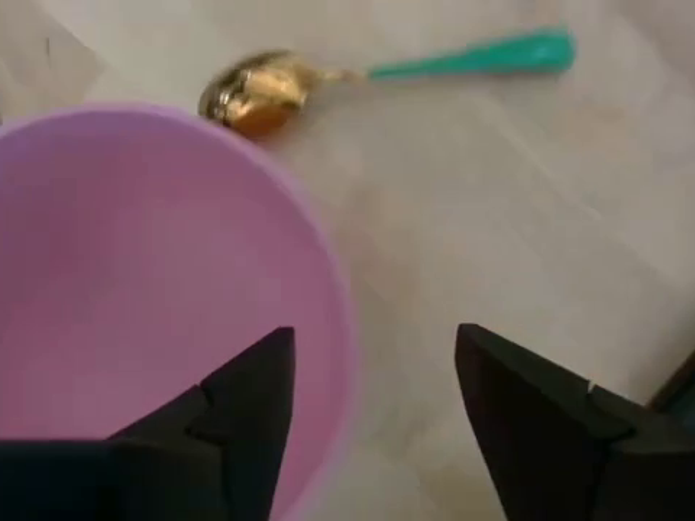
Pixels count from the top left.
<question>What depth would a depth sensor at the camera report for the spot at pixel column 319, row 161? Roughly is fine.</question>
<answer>210 mm</answer>
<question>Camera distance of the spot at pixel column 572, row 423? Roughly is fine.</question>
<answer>64 mm</answer>
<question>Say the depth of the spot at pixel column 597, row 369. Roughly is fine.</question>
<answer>209 mm</answer>
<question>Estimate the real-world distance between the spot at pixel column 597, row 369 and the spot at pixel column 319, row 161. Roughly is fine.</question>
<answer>154 mm</answer>
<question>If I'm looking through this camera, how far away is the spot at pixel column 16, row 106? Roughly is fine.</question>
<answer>210 mm</answer>
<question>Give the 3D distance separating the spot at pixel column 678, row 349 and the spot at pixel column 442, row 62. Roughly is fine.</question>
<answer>163 mm</answer>
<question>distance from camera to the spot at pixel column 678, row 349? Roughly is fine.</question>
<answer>209 mm</answer>
